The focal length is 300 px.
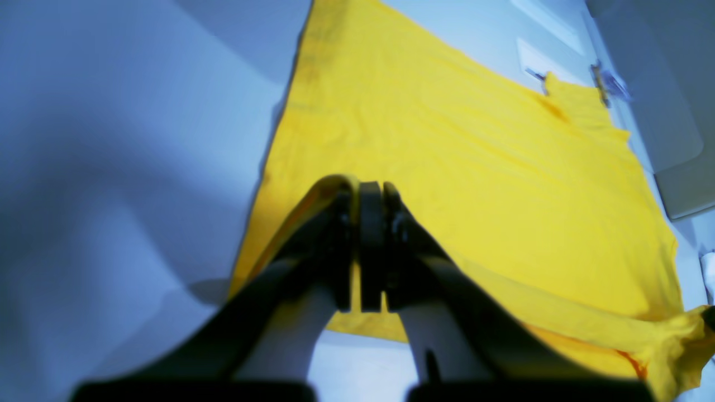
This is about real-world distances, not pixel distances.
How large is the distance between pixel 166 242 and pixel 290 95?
6.24 inches

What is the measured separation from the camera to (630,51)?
69.5 cm

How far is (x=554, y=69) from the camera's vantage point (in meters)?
0.543

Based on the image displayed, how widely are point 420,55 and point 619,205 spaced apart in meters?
0.385

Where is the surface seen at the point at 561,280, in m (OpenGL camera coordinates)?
(0.223, -0.086, -0.339)

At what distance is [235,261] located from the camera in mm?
204

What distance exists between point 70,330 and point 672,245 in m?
0.762

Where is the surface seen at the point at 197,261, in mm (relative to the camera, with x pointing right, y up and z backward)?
(-107, -37, -196)

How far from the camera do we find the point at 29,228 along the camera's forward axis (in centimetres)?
16.7

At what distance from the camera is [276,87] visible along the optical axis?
0.273 metres

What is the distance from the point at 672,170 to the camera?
573 mm

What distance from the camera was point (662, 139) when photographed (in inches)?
23.61

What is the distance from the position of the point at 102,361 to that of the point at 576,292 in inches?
16.65

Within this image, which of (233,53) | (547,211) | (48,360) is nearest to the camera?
(48,360)

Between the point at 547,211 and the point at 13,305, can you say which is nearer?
the point at 13,305

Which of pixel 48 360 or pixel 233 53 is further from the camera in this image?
pixel 233 53

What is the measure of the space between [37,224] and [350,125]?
226 mm

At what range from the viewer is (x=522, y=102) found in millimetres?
440

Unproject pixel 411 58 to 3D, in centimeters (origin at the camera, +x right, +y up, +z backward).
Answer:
(5.8, 17.7, -36.7)

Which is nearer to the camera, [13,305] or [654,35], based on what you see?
[13,305]

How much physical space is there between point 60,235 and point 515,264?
36.4 centimetres

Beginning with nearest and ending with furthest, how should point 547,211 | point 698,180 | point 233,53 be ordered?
point 233,53
point 547,211
point 698,180

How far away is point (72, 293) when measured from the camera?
6.51 inches
